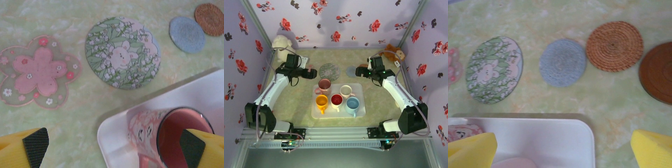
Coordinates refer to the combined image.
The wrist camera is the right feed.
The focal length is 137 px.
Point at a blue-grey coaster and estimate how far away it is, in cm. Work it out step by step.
Location: (562, 62)
Edges: (539, 62), (586, 62)
Apparent size = 586 - 539 = 47 px
Actual size ≈ 10.4 cm
Depth = focal length × actual size / apparent size = 137 × 10.4 / 47 = 30.3 cm
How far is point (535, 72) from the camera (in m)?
0.312
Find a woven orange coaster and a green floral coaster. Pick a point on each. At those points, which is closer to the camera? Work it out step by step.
Woven orange coaster: at (613, 45), depth ≈ 26.9 cm
Green floral coaster: at (494, 70), depth ≈ 34.7 cm
Depths: 26.9 < 34.7
Closer to the camera: woven orange coaster
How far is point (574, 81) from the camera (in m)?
0.275
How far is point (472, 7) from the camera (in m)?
0.434
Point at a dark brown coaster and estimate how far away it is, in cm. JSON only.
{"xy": [657, 71], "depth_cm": 23.2}
